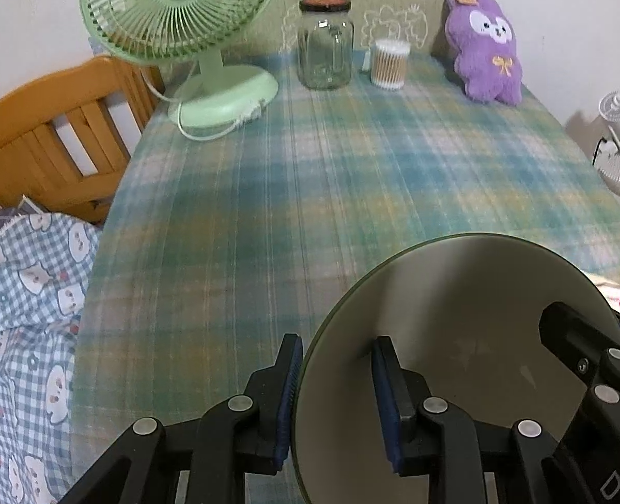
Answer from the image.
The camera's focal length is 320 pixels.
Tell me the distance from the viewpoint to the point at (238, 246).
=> About 29 cm from the camera.
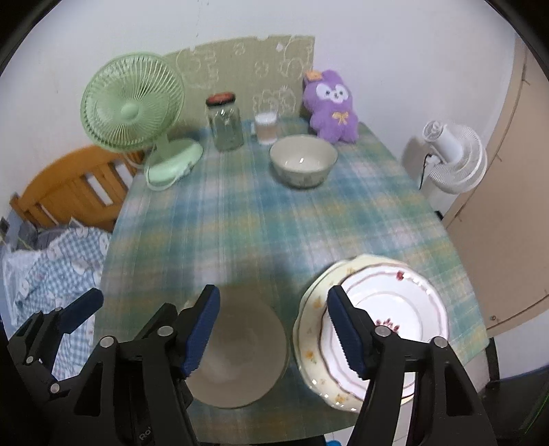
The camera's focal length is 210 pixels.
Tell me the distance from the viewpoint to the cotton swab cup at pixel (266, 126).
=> About 47 cm from the camera.
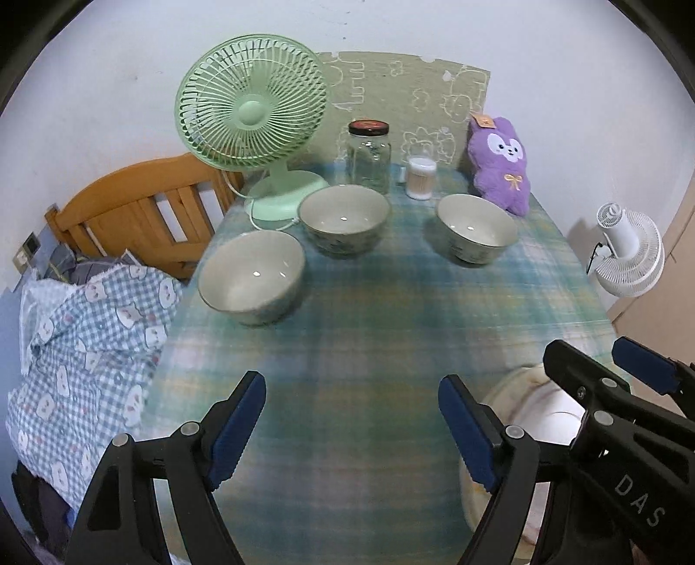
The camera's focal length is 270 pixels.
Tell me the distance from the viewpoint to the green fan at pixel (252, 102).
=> About 24 cm from the camera.
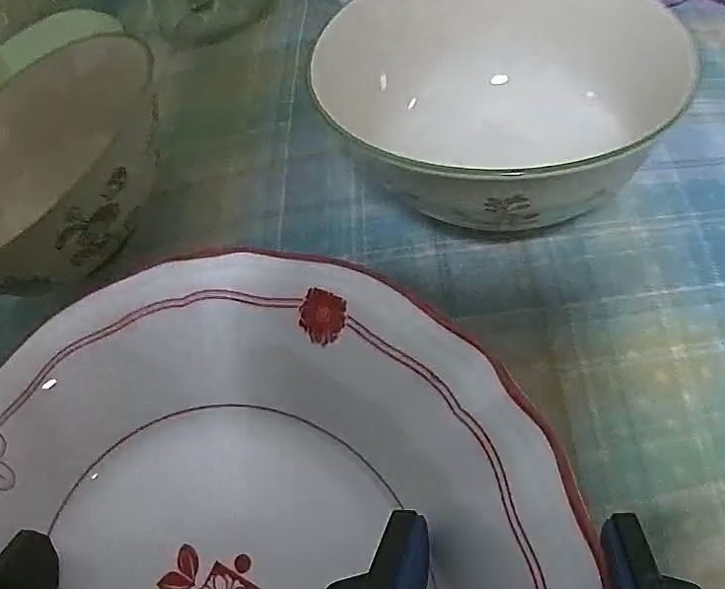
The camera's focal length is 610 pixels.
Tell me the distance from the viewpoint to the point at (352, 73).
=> About 20 cm from the camera.
